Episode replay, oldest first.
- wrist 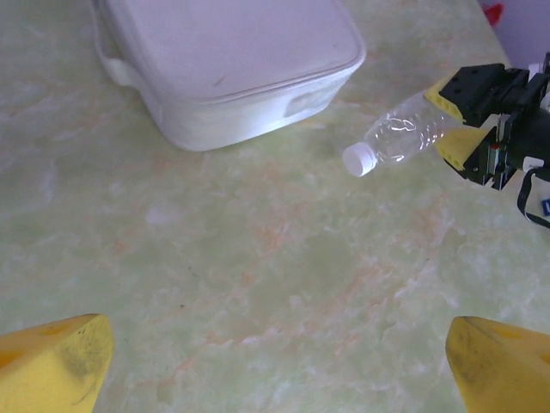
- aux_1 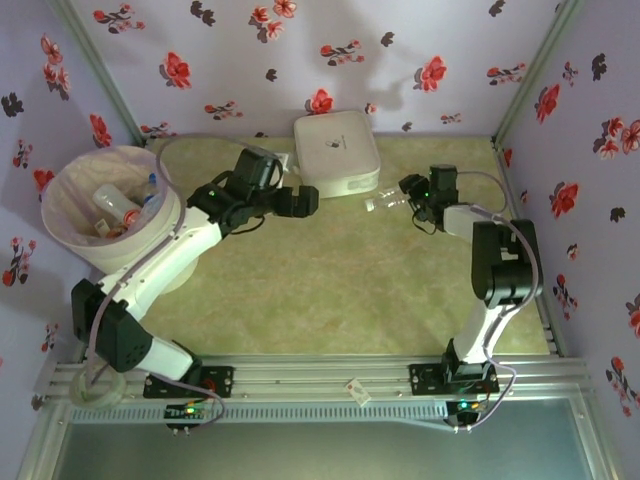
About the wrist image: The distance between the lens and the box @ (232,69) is 293 mm.
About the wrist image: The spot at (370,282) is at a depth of 374 mm.
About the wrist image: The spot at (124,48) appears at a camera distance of 293 mm.
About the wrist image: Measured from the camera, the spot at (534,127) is 295 mm away.
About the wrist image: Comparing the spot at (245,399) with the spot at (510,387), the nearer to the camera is the spot at (510,387).
